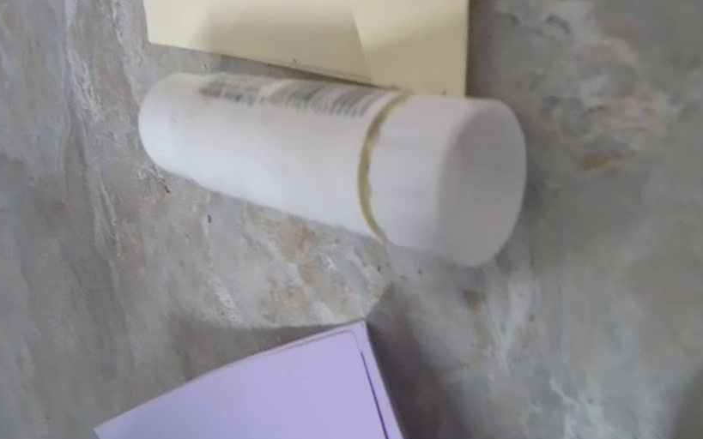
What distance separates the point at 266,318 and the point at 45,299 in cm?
20.3

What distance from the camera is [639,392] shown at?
0.304 ft

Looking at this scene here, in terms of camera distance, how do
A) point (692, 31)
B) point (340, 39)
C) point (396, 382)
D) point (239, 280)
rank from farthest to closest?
point (239, 280)
point (396, 382)
point (340, 39)
point (692, 31)

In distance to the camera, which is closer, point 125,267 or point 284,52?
point 284,52

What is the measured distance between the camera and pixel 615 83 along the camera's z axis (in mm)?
82

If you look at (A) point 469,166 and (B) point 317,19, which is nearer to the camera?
(A) point 469,166

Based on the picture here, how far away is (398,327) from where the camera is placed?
0.136 meters

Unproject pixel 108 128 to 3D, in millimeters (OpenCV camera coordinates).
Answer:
(-80, -30, 220)

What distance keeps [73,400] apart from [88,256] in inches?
4.59

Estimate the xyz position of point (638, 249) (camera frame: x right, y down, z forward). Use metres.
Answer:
(0.046, 0.005, 0.086)

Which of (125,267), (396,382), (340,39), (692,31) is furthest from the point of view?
(125,267)

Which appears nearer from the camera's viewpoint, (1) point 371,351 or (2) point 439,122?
(2) point 439,122

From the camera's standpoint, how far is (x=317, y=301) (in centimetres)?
15.7

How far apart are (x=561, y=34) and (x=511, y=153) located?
0.019m

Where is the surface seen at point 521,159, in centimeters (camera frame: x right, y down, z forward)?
(2.9, -0.9, 9.5)

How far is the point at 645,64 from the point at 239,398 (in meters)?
0.140

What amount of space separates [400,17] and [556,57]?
0.031 metres

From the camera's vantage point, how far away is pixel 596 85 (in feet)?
0.276

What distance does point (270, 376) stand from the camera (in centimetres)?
16.7

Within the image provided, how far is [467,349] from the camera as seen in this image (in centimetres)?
12.1

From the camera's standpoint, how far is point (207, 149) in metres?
0.125

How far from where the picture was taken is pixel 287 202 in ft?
0.368

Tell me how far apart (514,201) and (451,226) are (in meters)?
0.017
